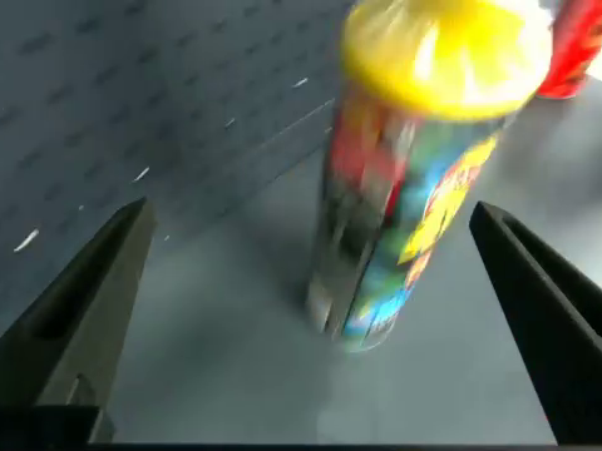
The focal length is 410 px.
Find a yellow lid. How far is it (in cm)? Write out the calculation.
Pixel: (444, 55)
Edge pixels: (344, 60), (548, 60)
Size in the image = 548 - 344 = 204 px
True size: about 6.5 cm
Distance from the camera = focal length * true size / size in the image = 410 * 6.5 / 204 = 13.1 cm
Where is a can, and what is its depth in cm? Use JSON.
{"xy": [587, 19], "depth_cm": 40.7}
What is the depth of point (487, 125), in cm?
13.4
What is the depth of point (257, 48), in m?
0.267
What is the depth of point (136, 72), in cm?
21.1
